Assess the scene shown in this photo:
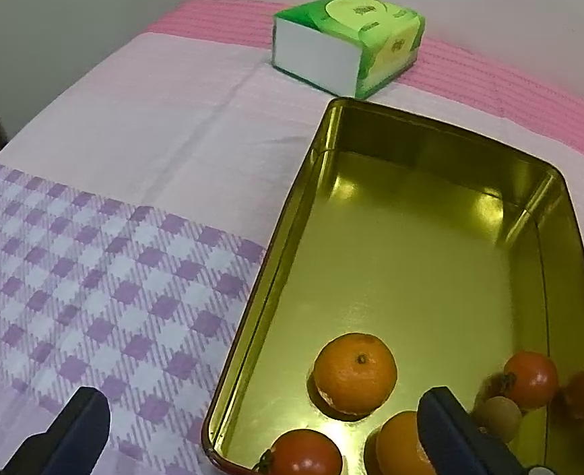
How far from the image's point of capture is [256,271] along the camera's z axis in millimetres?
234

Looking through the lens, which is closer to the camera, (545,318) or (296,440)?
(296,440)

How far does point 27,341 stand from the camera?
19.4 centimetres

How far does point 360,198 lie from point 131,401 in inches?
7.45

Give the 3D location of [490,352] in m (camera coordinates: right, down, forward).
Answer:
(0.115, 0.063, 0.213)

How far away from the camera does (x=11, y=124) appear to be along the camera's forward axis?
89.0 cm

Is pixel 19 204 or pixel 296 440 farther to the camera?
pixel 19 204

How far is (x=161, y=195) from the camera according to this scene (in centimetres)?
26.6

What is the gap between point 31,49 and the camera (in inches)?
26.67

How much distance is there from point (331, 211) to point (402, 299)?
7.3cm

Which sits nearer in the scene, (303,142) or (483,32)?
(303,142)

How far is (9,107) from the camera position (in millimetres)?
836

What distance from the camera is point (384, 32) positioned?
32.9cm

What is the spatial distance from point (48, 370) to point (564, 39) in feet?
2.01

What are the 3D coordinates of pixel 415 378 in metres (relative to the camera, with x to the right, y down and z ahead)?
(0.066, 0.072, 0.202)

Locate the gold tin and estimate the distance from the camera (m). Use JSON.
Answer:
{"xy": [408, 250], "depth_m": 0.253}

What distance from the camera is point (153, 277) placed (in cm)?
22.6

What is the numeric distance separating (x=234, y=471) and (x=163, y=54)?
40.4 cm
